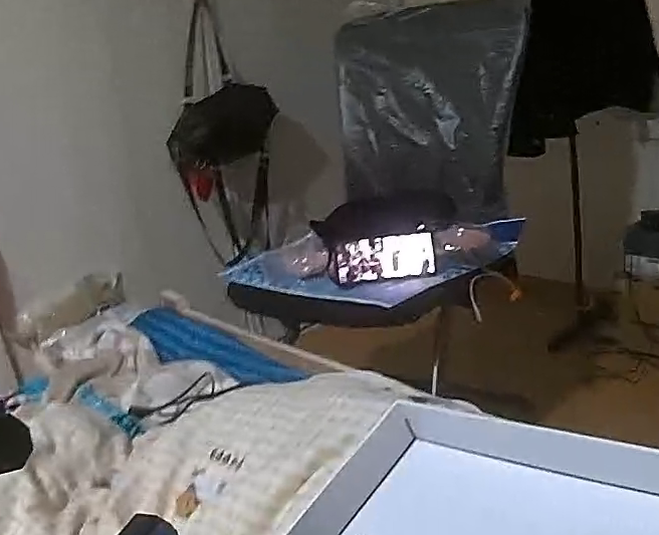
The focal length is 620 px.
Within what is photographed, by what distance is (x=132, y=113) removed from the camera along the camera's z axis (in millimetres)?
1625

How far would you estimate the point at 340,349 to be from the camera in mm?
1932

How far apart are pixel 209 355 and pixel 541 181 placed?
4.210ft

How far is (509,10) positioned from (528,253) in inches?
42.18

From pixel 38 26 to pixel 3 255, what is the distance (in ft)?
1.933

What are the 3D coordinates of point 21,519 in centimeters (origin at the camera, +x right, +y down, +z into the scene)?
(-32.0, 23.6, 53.2)

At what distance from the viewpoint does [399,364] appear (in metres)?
1.761

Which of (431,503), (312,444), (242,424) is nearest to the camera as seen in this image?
(431,503)

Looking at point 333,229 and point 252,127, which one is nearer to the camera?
point 333,229

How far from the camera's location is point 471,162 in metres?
1.210

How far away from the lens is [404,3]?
2.191 m

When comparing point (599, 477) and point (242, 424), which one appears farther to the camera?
point (242, 424)

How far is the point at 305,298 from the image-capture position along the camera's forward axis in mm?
1015

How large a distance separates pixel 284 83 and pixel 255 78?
4.27 inches

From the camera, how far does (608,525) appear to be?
297 mm

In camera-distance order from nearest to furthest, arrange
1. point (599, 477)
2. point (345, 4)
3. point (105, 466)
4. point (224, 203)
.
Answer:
point (599, 477)
point (105, 466)
point (224, 203)
point (345, 4)

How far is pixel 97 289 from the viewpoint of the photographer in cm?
160.0

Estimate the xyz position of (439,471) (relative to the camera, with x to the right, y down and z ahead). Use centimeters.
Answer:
(7.2, 13.7, 39.6)

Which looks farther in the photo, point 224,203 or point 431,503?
point 224,203

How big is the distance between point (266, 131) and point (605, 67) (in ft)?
3.121

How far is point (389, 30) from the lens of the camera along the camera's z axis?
51.49 inches

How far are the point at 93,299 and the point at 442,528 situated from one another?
1428mm

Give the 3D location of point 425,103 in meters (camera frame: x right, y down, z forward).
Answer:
(0.192, -0.347, 1.266)
